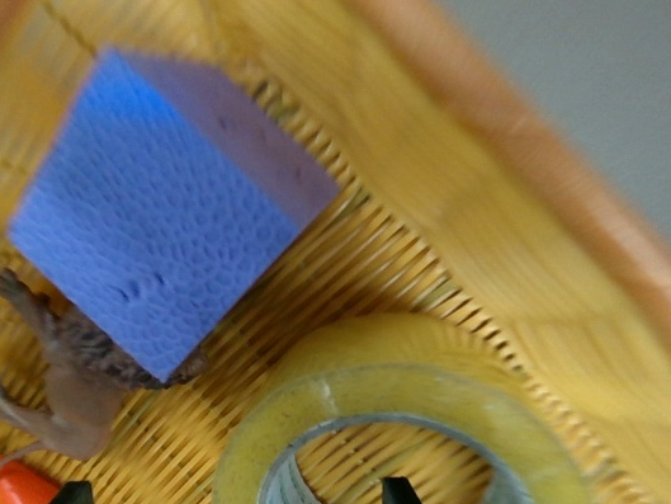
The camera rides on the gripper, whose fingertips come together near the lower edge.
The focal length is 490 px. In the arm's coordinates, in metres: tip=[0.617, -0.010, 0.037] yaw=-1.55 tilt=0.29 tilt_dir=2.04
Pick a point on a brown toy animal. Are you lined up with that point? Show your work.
Brown toy animal: pixel (89, 377)
Where the gripper would land: (239, 485)
Offset right in the picture ≈ -0.056 m
Offset up in the picture ≈ 0.032 m
Picture right, in the arm's axes = (cos(yaw), sin(yaw)) = (cos(-1.55), sin(-1.55)) = (0.021, -1.000)
Picture up, in the arm's axes = (-sin(yaw), cos(yaw)) = (1.000, 0.021)
Move = offset right × picture right + offset up × picture up = -0.056 × (0.021, -1.000) + 0.032 × (1.000, 0.021) = (0.031, 0.057) m
Target = tip + move = (0.617, -0.010) + (0.031, 0.057) = (0.648, 0.047) m
Length of the move = √(0.031² + 0.057²) = 0.065 m
Lined up (within 0.02 m)? 0.065 ≥ 0.02, so no
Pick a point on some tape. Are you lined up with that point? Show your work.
Tape: pixel (388, 367)
Where the gripper would land: (239, 485)
Offset right in the picture ≈ 0.046 m
Offset up in the picture ≈ 0.051 m
Picture right, in the arm's axes = (cos(yaw), sin(yaw)) = (cos(-1.55), sin(-1.55)) = (0.021, -1.000)
Picture up, in the arm's axes = (-sin(yaw), cos(yaw)) = (1.000, 0.021)
Move = offset right × picture right + offset up × picture up = 0.046 × (0.021, -1.000) + 0.051 × (1.000, 0.021) = (0.052, -0.045) m
Target = tip + move = (0.617, -0.010) + (0.052, -0.045) = (0.669, -0.055) m
Length of the move = √(0.052² + (-0.045)²) = 0.069 m
Lined up (within 0.02 m)? 0.069 ≥ 0.02, so no
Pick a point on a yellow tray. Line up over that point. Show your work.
Yellow tray: pixel (467, 218)
Where the gripper would land: (239, 485)
Offset right in the picture ≈ 0.064 m
Offset up in the picture ≈ 0.089 m
Picture right, in the arm's axes = (cos(yaw), sin(yaw)) = (cos(-1.55), sin(-1.55)) = (0.021, -1.000)
Picture up, in the arm's axes = (-sin(yaw), cos(yaw)) = (1.000, 0.021)
Move = offset right × picture right + offset up × picture up = 0.064 × (0.021, -1.000) + 0.089 × (1.000, 0.021) = (0.090, -0.062) m
Target = tip + move = (0.617, -0.010) + (0.090, -0.062) = (0.707, -0.072) m
Length of the move = √(0.090² + (-0.062)²) = 0.109 m
Already lined up (within 0.02 m)? 0.109 ≥ 0.02, so no
